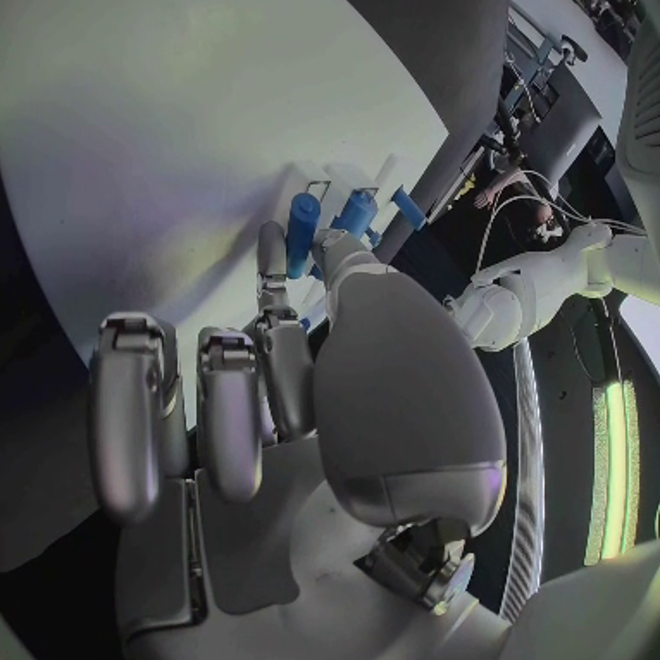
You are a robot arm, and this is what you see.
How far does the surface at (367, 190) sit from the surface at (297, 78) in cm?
8.2 centimetres
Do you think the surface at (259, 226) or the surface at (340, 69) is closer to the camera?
the surface at (340, 69)
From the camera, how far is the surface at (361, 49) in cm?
7.2 centimetres
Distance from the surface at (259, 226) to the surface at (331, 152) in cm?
5.3 centimetres
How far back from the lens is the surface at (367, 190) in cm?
14.0 centimetres
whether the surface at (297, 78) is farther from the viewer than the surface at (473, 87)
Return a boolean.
false
